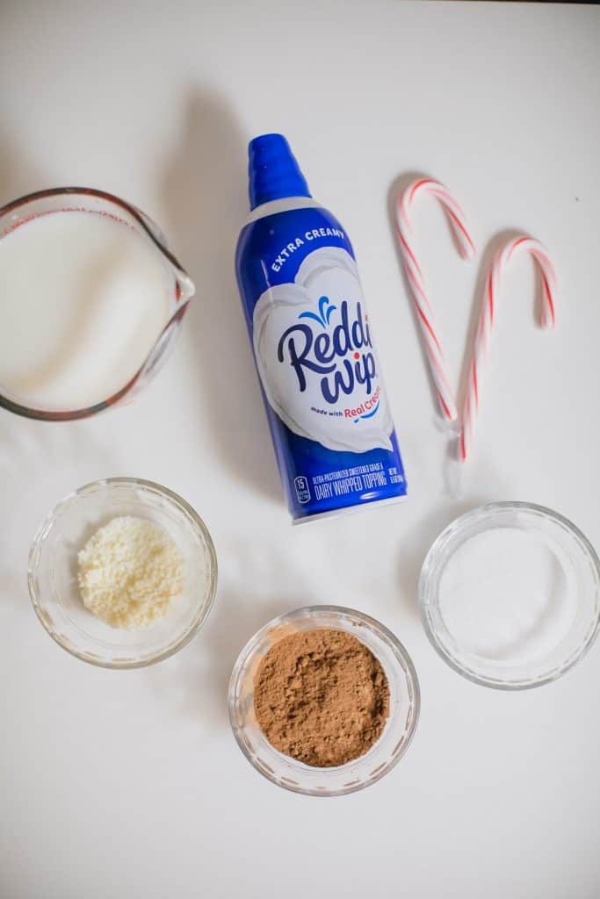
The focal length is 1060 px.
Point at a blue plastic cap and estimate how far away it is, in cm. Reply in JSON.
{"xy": [273, 171], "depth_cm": 54.9}
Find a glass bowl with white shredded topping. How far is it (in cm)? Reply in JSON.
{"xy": [121, 572], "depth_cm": 58.1}
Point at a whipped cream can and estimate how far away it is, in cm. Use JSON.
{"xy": [314, 344], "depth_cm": 55.1}
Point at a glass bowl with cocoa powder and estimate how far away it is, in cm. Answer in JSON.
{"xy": [324, 701], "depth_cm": 57.7}
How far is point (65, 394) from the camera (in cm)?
54.3
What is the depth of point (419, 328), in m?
0.611
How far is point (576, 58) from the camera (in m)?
0.623
